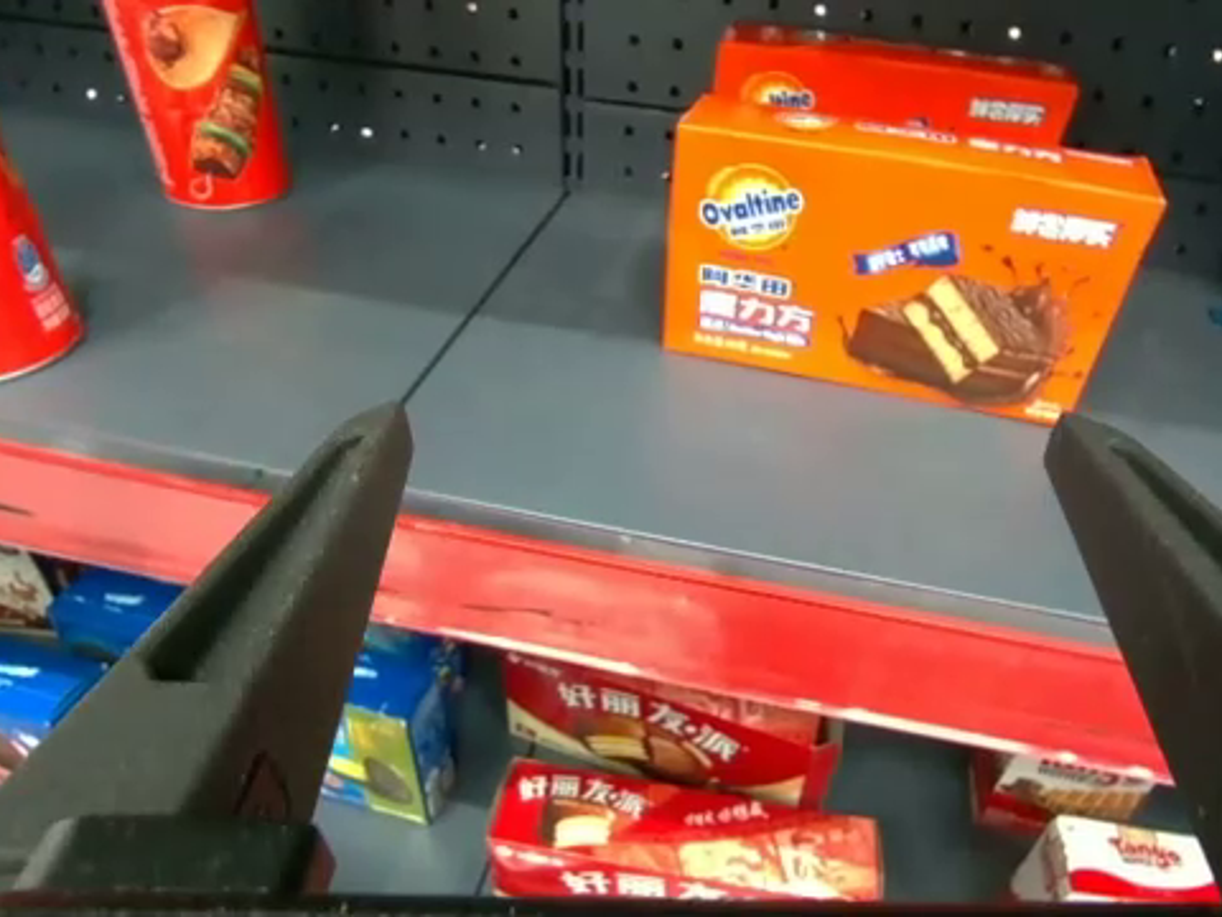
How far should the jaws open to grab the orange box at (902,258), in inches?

Something like 4.0 inches.

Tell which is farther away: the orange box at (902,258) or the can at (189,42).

That's the can.

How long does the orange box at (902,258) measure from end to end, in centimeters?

It's about 17.5 centimeters long.

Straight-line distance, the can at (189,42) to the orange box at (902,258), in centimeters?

I'd say 36.4 centimeters.

